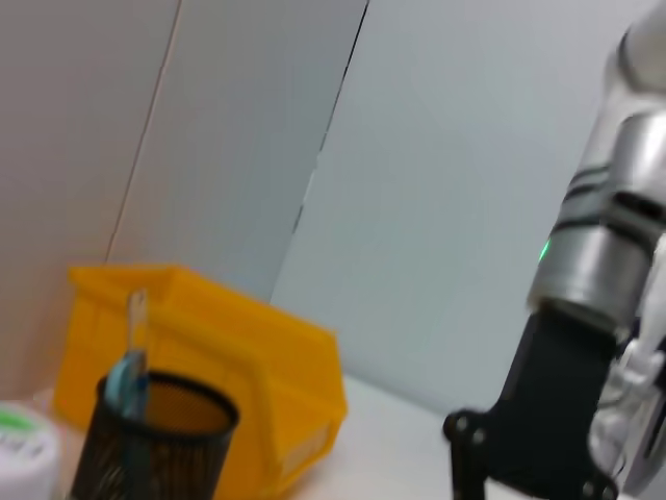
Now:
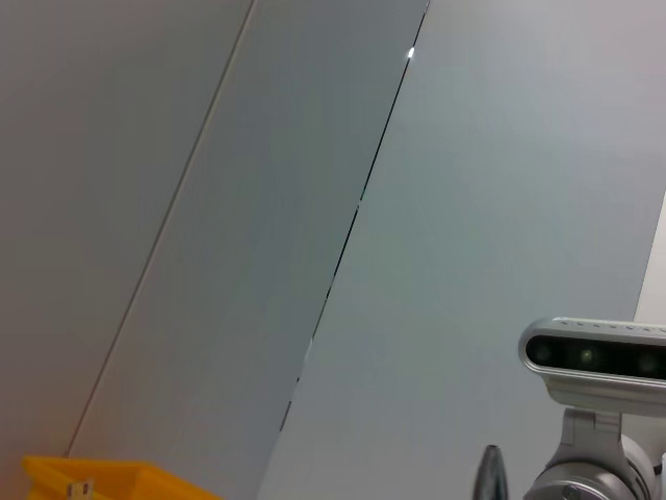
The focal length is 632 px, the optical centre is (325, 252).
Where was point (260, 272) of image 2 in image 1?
[270, 78]
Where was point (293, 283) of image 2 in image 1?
[303, 88]
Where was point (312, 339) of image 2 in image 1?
[322, 143]
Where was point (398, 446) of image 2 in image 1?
[406, 243]
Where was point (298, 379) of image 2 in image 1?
[309, 183]
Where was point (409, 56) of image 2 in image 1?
out of view
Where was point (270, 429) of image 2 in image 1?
[285, 231]
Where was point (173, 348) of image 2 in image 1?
[191, 160]
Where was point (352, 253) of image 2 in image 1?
[361, 52]
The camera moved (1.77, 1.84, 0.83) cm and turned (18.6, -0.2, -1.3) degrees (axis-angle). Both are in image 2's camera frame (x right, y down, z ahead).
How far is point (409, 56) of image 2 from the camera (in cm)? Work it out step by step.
In image 1: out of view, so can't triangulate
Depth by eye ≈ 101.1 cm
